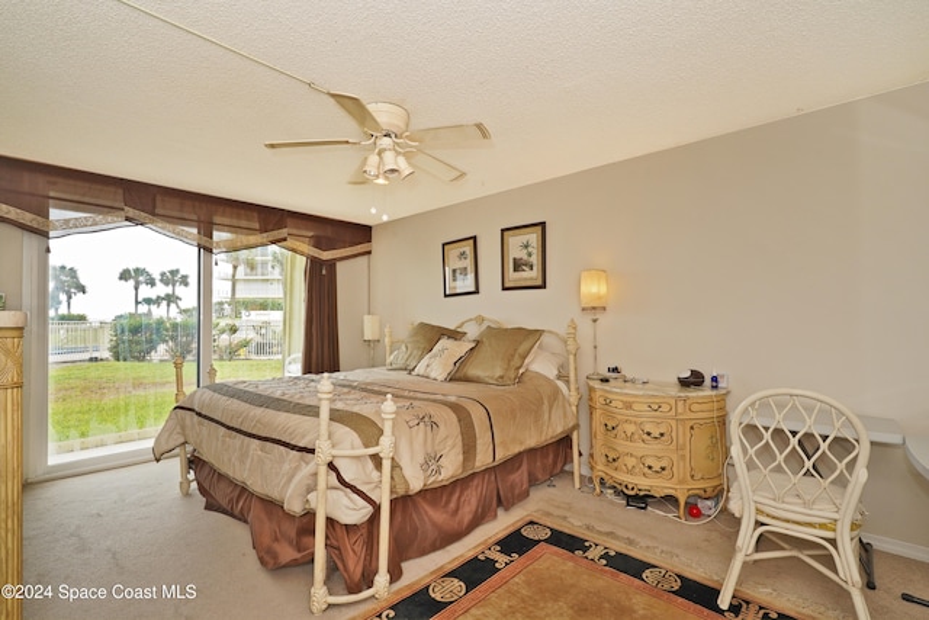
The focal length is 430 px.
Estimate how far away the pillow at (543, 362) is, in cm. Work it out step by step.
Endpoints: (528, 362), (559, 373)
Actual span ≈ 28.5 cm
Span in the image = √((559 − 528)² + (373 − 362)²) = 33 px
Distance = focal length × actual span ÷ span in the image = 430 × 28.5 ÷ 33 = 371.4 cm
